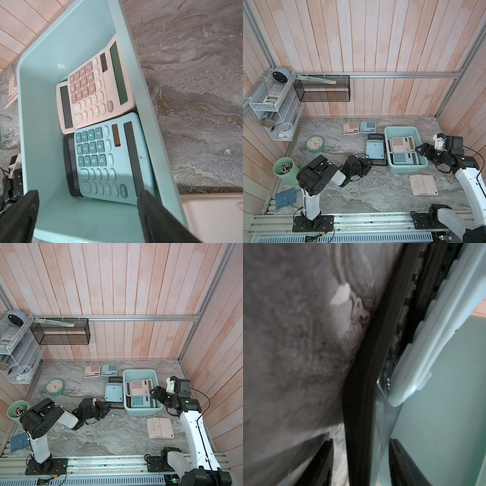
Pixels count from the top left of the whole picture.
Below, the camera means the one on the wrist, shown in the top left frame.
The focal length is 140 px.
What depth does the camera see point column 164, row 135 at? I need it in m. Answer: Its depth is about 0.268 meters.
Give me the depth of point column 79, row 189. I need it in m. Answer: I'd say 0.262 meters.
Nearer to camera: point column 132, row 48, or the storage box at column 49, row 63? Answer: It looks like point column 132, row 48 is nearer.
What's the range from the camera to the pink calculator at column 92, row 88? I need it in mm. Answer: I'd say 251 millimeters.
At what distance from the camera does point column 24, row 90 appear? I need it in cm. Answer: Its depth is about 22.2 centimeters.
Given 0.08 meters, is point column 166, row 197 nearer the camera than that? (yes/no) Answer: No
